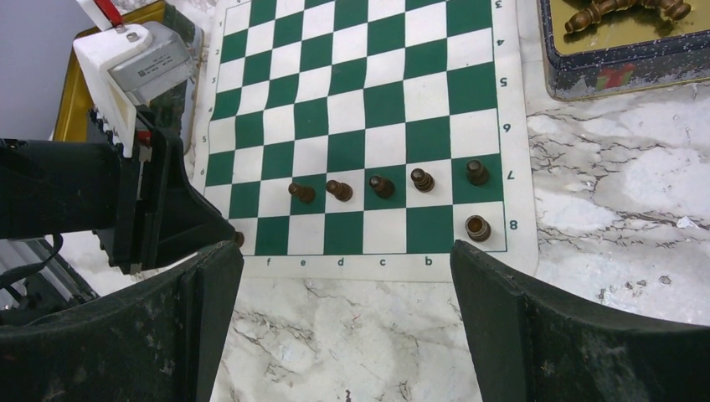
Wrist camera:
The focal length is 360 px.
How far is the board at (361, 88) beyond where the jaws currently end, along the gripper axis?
8.4in
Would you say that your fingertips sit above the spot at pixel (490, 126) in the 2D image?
no
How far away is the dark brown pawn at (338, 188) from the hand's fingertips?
6.1in
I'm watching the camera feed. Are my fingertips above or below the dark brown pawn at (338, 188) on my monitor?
below
